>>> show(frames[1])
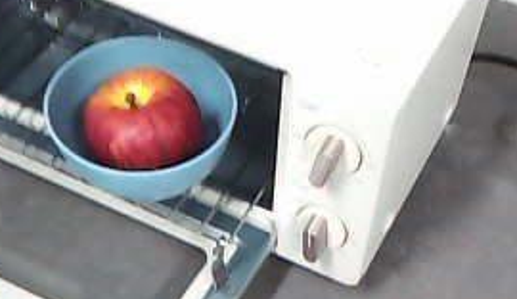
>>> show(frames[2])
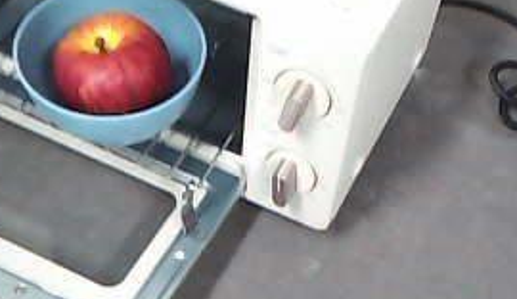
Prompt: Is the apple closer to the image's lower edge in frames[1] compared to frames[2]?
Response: yes

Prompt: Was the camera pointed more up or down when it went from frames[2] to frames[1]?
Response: up

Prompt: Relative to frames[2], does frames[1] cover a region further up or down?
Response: up

